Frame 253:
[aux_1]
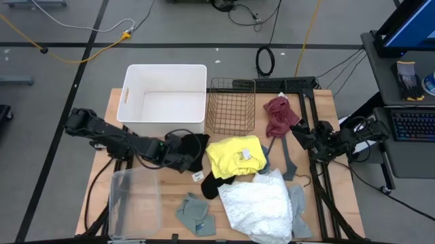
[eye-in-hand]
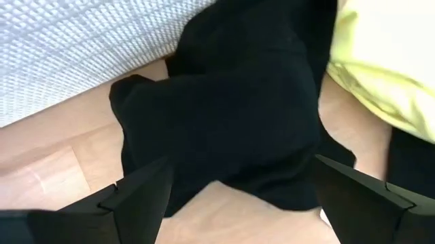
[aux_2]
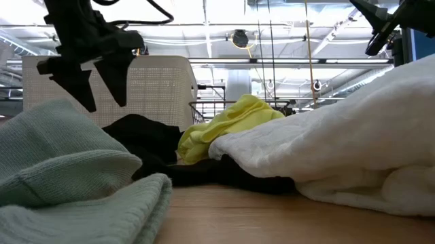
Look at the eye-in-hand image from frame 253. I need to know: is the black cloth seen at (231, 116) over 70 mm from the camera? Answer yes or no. Yes.
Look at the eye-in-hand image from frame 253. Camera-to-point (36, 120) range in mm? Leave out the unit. 205
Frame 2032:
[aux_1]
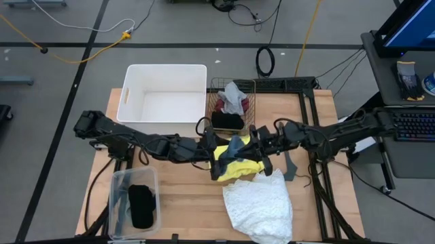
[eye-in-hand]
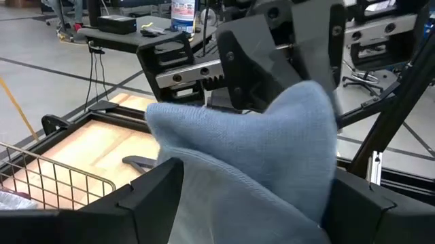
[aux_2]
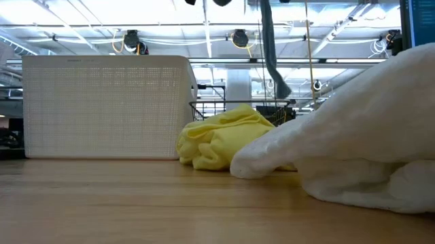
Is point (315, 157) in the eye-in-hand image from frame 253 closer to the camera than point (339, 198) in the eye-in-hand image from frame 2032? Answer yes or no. No.
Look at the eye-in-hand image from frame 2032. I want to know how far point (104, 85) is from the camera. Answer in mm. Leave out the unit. 2564
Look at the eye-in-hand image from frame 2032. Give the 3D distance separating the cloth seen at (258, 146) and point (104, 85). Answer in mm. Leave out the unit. 2868
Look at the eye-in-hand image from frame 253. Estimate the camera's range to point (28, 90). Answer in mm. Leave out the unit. 156
